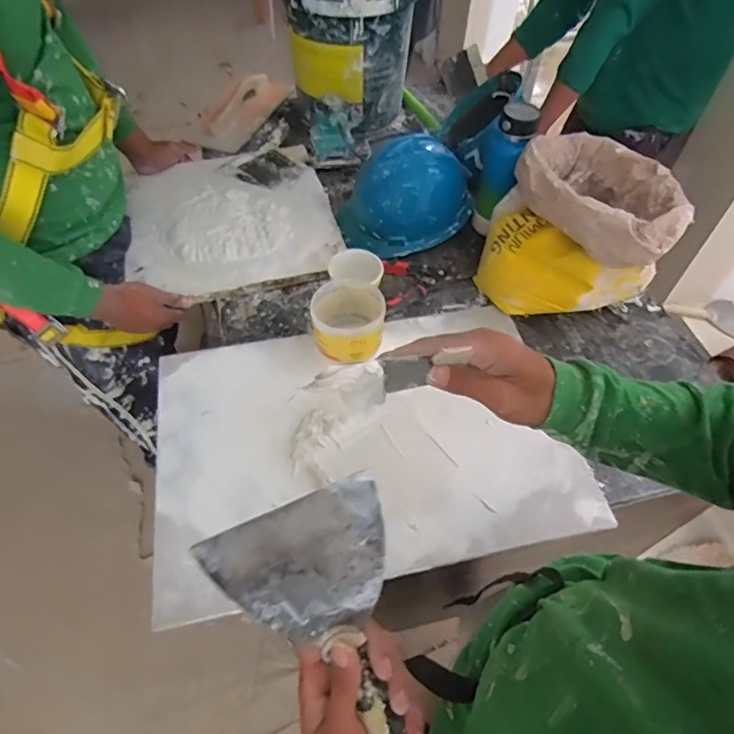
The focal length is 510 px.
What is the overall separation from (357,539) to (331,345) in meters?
0.475

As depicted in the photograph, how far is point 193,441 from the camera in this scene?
74.3cm

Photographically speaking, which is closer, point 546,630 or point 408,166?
point 546,630

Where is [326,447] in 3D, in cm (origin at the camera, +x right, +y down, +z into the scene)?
(-5.8, 11.6, 73.2)

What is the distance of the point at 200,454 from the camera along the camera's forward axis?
0.729 metres

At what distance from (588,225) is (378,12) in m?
0.648

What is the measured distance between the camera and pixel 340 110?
3.556 feet

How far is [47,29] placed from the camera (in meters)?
0.719

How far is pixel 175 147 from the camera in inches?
43.83

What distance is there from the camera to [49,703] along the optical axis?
1.205 meters

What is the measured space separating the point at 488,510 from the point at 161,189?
0.910 m

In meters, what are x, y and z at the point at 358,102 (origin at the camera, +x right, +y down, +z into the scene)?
(-0.019, -0.605, 1.170)

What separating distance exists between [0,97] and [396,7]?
0.759 m

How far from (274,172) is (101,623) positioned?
1176mm

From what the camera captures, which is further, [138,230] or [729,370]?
[729,370]

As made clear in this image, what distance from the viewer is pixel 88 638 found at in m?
1.271

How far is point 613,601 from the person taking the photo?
0.351m

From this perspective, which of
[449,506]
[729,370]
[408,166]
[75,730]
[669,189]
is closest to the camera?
[449,506]

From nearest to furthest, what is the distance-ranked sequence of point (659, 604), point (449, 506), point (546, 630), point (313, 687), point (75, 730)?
point (659, 604), point (313, 687), point (546, 630), point (449, 506), point (75, 730)

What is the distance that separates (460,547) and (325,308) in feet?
1.448

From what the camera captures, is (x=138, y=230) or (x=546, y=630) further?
(x=138, y=230)

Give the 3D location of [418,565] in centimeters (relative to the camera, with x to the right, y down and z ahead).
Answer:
(6.5, 25.1, 64.8)

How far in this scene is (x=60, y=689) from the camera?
1221mm
